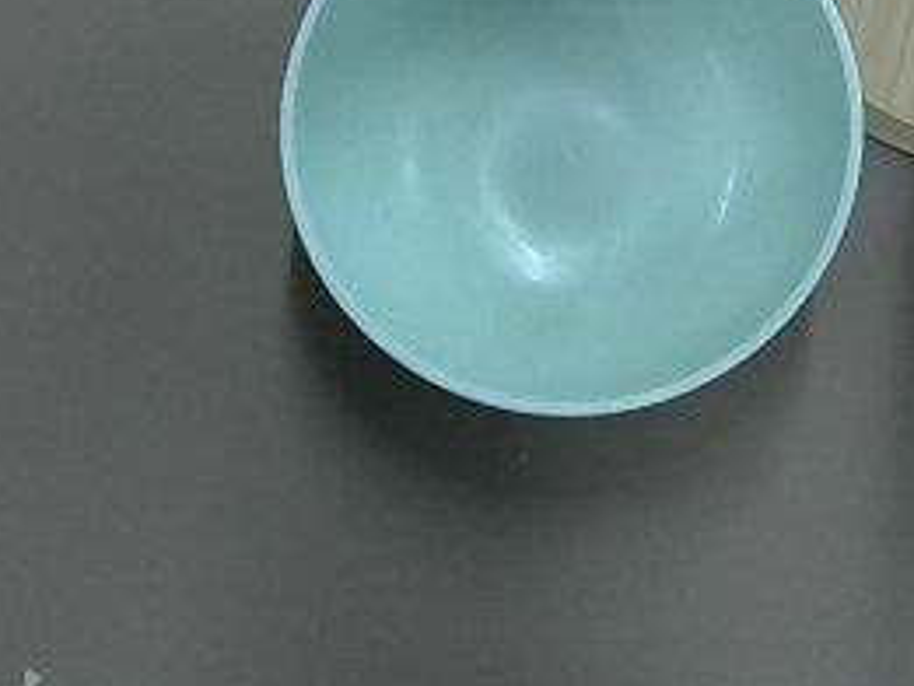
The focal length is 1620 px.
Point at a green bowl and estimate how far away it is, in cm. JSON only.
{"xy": [572, 110], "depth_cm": 42.2}
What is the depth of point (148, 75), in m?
0.43
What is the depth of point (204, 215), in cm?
42.8
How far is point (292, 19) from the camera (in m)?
0.44
